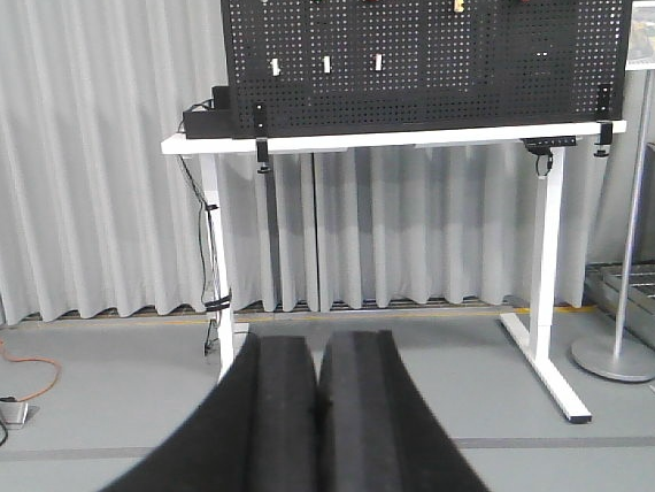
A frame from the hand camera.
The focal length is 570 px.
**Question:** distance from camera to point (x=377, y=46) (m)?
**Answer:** Point (x=377, y=46) sits about 1.369 m away.

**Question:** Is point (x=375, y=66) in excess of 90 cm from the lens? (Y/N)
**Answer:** Y.

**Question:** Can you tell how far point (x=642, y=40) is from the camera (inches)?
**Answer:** Looks like 60.9 in.

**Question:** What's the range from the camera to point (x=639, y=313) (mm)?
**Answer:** 1999 mm, roughly.

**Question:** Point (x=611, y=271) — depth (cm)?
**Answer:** 227.6 cm or so.

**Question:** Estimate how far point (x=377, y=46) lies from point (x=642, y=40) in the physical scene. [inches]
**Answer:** The distance is about 30.0 in.

